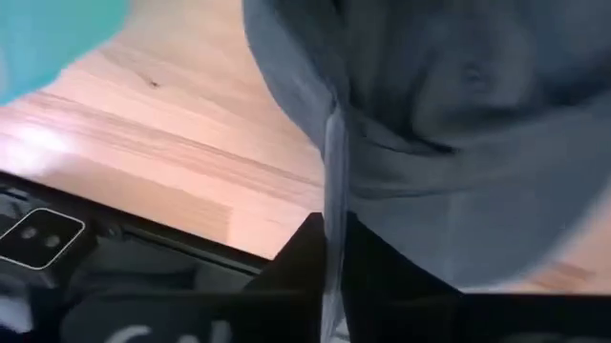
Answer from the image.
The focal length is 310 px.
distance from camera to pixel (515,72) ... 0.124 meters
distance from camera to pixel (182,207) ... 0.231 meters
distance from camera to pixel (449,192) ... 0.166 meters
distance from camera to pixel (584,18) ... 0.111 meters
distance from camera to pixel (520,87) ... 0.127 meters
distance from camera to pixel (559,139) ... 0.135 meters
